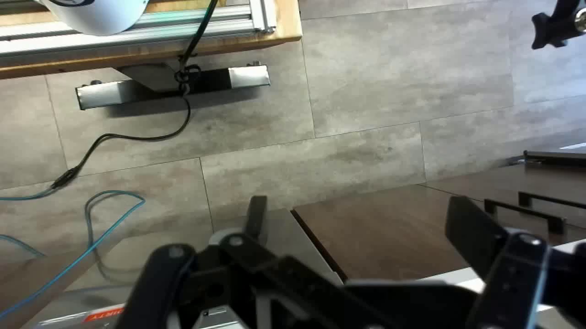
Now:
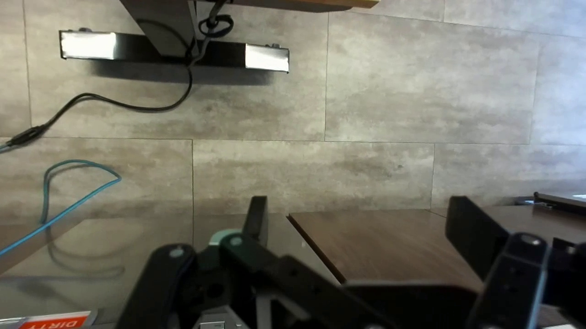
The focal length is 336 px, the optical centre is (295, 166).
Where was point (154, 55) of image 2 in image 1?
[153, 93]
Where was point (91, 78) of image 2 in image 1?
[107, 120]
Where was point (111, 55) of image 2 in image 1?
[119, 100]
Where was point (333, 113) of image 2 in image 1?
[319, 111]
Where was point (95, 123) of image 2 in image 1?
[117, 157]
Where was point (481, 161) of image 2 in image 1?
[468, 130]
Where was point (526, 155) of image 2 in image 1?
[512, 117]
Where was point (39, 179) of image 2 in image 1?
[81, 211]
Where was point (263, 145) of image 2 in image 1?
[261, 151]
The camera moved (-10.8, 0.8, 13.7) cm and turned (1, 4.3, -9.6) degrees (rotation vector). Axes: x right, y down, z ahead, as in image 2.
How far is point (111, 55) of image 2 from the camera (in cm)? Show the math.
Match in image 1: (119, 100)
Lens distortion: small
With the camera's turn undone = (119, 100) rotated by (-1, -4.3, 9.6) degrees = (100, 72)
Parallax in y = 72 - 55 = 17 px
Pixels from centre = 72 - 166 = -94 px
Depth = (focal length * move down - pixels from centre * move ahead) / parallax = (336 * 0.8 - (-94) * 13.7) / 17 = (268.8 - (-1287.8)) / 17 = 1556.6 / 17 = 91.6 cm
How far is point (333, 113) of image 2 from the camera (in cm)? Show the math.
Match in image 1: (319, 111)
Lens distortion: small
With the camera's turn undone = (319, 111) rotated by (-1, -4.3, 9.6) degrees = (302, 120)
Parallax in x = 302 - 333 = -31 px
Pixels from centre = 302 - 295 = 7 px
Depth = (focal length * move right - pixels from centre * move ahead) / parallax = (336 * (-10.8) - 7 * 13.7) / (-31) = (-3628.8 - 95.9) / (-31) = -3724.7 / (-31) = 120.2 cm
